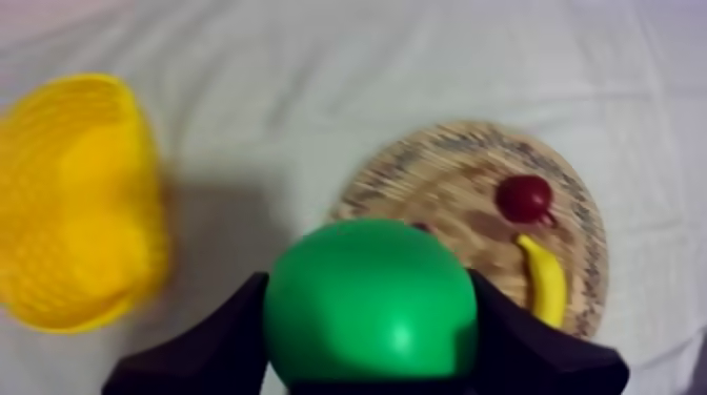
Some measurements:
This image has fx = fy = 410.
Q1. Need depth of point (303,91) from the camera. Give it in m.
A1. Approx. 0.428 metres

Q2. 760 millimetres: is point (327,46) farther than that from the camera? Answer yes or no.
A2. No

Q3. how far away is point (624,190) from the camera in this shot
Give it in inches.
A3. Approx. 17.1 inches

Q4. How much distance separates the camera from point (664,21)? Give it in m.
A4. Approx. 0.477 metres

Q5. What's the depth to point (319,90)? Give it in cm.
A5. Approx. 42.9 centimetres

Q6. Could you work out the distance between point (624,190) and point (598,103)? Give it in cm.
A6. Approx. 11.7 centimetres

